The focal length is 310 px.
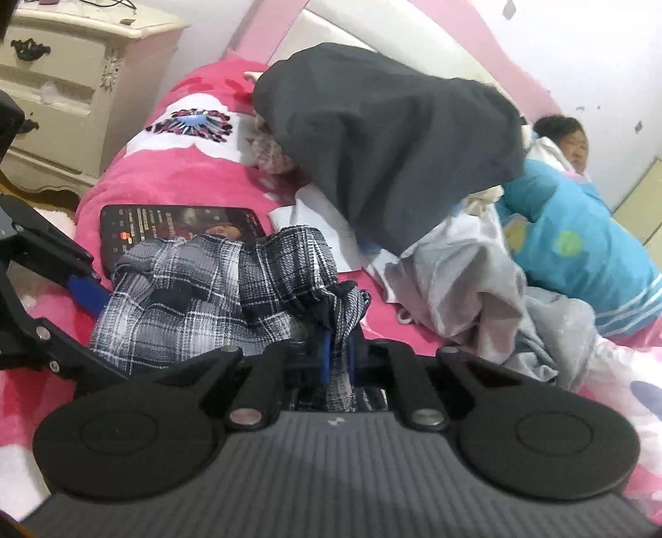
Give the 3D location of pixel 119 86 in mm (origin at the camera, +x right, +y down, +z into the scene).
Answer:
(-441, -346, 443)

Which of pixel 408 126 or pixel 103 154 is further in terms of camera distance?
pixel 103 154

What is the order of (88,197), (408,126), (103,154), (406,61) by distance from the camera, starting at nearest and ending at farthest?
1. (88,197)
2. (408,126)
3. (103,154)
4. (406,61)

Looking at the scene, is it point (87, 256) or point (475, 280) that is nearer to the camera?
point (87, 256)

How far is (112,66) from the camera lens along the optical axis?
0.395 metres

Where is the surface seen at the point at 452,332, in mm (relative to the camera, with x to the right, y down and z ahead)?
(139, 90, 345)

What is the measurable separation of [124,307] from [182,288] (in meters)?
0.037

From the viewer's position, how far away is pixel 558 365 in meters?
0.309

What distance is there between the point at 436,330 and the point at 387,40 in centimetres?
78.4

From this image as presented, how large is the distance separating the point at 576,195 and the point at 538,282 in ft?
0.625

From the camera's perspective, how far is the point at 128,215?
0.217 m

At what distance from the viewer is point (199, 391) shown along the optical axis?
61mm

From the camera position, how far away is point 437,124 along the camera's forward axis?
29.7cm

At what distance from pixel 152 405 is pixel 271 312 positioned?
92 mm

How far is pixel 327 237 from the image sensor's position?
13.53 inches

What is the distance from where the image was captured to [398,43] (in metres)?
0.716

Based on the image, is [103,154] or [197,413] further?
[103,154]

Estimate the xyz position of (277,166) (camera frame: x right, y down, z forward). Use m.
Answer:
(-0.072, -0.110, 0.366)

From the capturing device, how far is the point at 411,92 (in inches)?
11.84

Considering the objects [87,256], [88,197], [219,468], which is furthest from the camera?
[88,197]

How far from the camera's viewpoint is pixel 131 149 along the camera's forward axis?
29.5 cm

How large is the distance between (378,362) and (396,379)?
20 mm

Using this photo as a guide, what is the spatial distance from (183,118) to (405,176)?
313 mm
